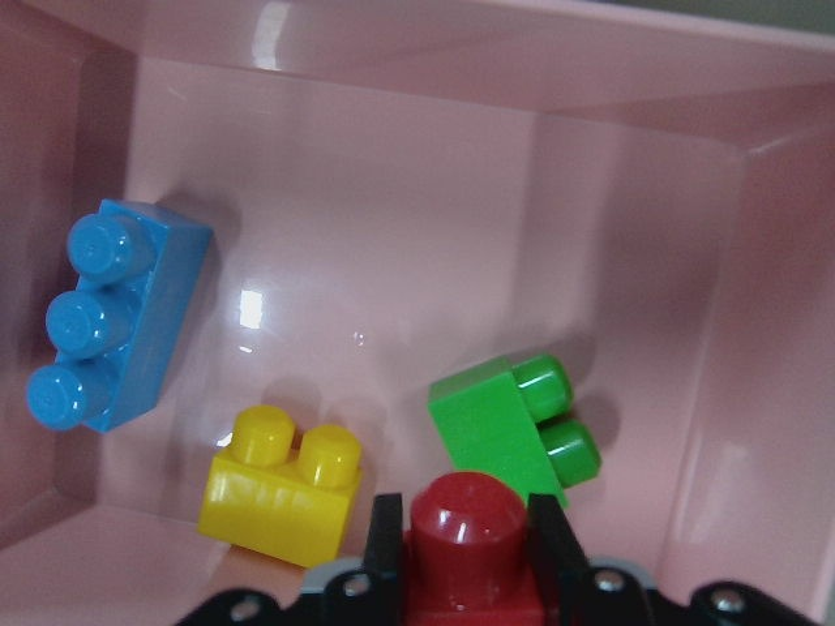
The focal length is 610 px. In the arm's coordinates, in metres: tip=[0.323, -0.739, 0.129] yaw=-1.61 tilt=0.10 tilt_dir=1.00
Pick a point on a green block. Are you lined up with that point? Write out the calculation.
Green block: at (488, 410)
Going straight down, the gripper lands at: (464, 531)
Error right in the picture ≈ 0.009 m
Error up in the picture ≈ 0.012 m
Picture right, in the arm's axes = (cos(yaw), sin(yaw)) = (cos(-1.61), sin(-1.61)) = (-0.039, -0.999)
Picture up, in the arm's axes = (-sin(yaw), cos(yaw)) = (0.999, -0.039)
Move = error right × picture right + error up × picture up = 0.009 × (-0.039, -0.999) + 0.012 × (0.999, -0.039) = (0.012, -0.009) m
Target = tip + move = (0.323, -0.739) + (0.012, -0.009) = (0.335, -0.748) m
Distance to move = √(0.012² + (-0.009)²) = 0.015 m
Lined up (within 0.02 m)? 0.015 < 0.02, so yes
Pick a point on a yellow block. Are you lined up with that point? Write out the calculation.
Yellow block: at (277, 501)
Going straight down, the gripper lands at: (464, 531)
Error right in the picture ≈ -0.084 m
Error up in the picture ≈ -0.029 m, after correcting for the viewing angle (in raw pixels, the point is above the landing spot)
Picture right, in the arm's axes = (cos(yaw), sin(yaw)) = (cos(-1.61), sin(-1.61)) = (-0.039, -0.999)
Picture up, in the arm's axes = (-sin(yaw), cos(yaw)) = (0.999, -0.039)
Move = error right × picture right + error up × picture up = -0.084 × (-0.039, -0.999) + (-0.029) × (0.999, -0.039) = (-0.026, 0.085) m
Target = tip + move = (0.323, -0.739) + (-0.026, 0.085) = (0.297, -0.654) m
Distance to move = √((-0.026)² + 0.085²) = 0.089 m
Lined up (within 0.02 m)? 0.089 ≥ 0.02, so no
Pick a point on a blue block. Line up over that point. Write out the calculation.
Blue block: at (137, 253)
Going straight down, the gripper lands at: (464, 531)
Error right in the picture ≈ -0.126 m
Error up in the picture ≈ 0.078 m
Picture right, in the arm's axes = (cos(yaw), sin(yaw)) = (cos(-1.61), sin(-1.61)) = (-0.039, -0.999)
Picture up, in the arm's axes = (-sin(yaw), cos(yaw)) = (0.999, -0.039)
Move = error right × picture right + error up × picture up = -0.126 × (-0.039, -0.999) + 0.078 × (0.999, -0.039) = (0.083, 0.123) m
Target = tip + move = (0.323, -0.739) + (0.083, 0.123) = (0.406, -0.616) m
Distance to move = √(0.083² + 0.123²) = 0.148 m
Lined up already (within 0.02 m)? 0.148 ≥ 0.02, so no
